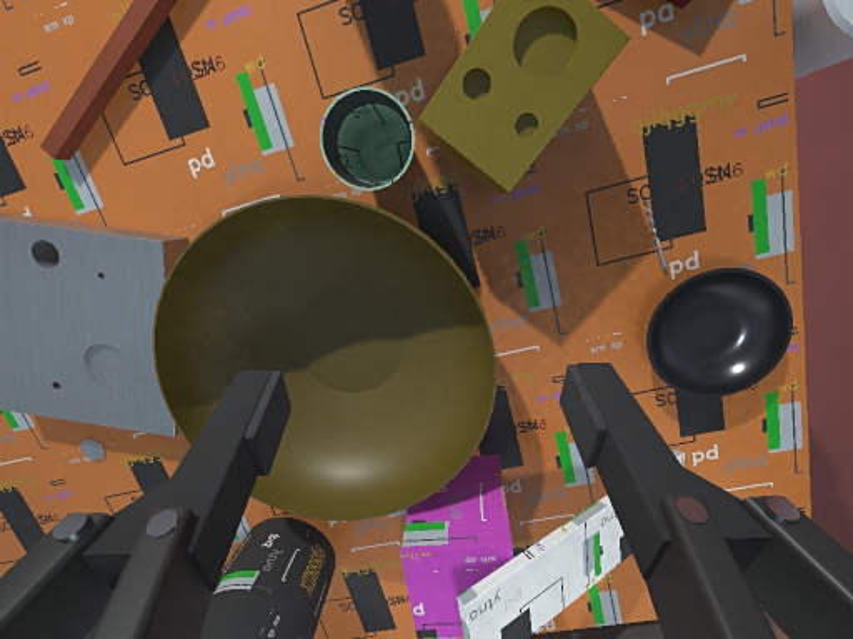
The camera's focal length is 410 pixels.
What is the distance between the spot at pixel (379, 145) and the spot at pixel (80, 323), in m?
0.285
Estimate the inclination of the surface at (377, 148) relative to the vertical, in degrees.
90
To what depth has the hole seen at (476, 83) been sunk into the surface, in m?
0.007
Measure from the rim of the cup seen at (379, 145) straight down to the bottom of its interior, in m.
0.065
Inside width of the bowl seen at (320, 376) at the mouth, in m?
0.239
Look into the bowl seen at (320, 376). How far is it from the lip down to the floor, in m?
0.074
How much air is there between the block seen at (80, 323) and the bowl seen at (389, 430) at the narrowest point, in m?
0.030
